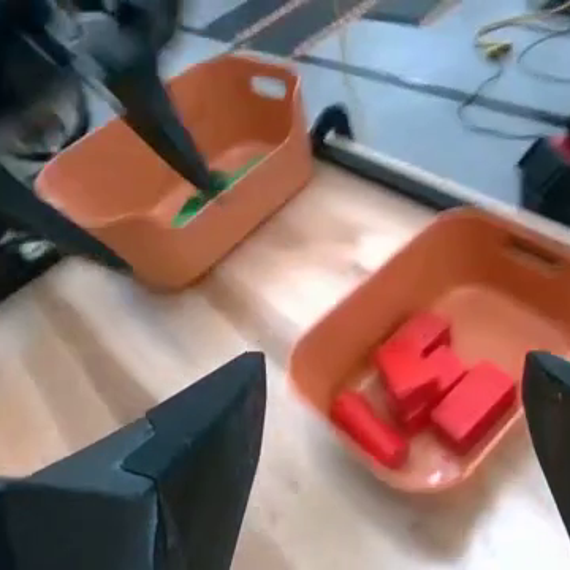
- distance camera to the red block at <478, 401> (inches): 14.0
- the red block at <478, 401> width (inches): 1.4
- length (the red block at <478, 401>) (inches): 2.6
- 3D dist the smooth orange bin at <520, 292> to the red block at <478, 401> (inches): 4.5
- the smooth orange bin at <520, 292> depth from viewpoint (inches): 16.7
